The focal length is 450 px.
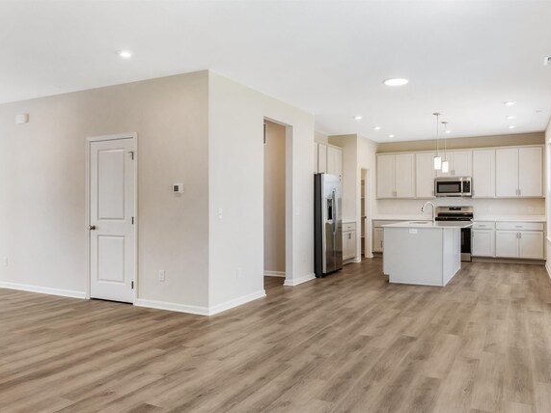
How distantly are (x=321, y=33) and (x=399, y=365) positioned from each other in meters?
2.70

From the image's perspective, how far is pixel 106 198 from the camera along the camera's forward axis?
18.0 feet

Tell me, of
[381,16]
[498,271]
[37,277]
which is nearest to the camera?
[381,16]

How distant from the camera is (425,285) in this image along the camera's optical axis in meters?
6.47

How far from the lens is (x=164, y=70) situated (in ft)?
15.8

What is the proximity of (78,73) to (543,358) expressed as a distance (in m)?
5.19

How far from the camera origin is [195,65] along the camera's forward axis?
4624 mm

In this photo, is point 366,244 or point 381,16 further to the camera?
point 366,244

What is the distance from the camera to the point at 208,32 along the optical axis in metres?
3.73

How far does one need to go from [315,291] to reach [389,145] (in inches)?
218

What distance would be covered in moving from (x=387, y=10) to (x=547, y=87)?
3309mm

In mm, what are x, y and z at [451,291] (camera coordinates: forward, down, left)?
(6008, 1153, -2371)

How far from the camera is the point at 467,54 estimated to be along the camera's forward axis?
4.24m

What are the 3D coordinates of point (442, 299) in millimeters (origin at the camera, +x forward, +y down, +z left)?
(5521, 1155, -2070)

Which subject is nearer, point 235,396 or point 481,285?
point 235,396

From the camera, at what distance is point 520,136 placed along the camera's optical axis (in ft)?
30.2

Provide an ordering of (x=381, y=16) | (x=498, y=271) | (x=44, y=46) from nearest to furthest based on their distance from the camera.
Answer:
1. (x=381, y=16)
2. (x=44, y=46)
3. (x=498, y=271)

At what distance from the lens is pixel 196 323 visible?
4.42 metres

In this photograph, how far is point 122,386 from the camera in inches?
113

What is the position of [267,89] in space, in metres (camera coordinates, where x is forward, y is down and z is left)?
(5.59, -1.47, 0.10)

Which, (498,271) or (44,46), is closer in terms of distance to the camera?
(44,46)

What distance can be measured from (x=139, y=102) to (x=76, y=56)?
97 cm

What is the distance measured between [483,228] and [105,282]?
7225mm
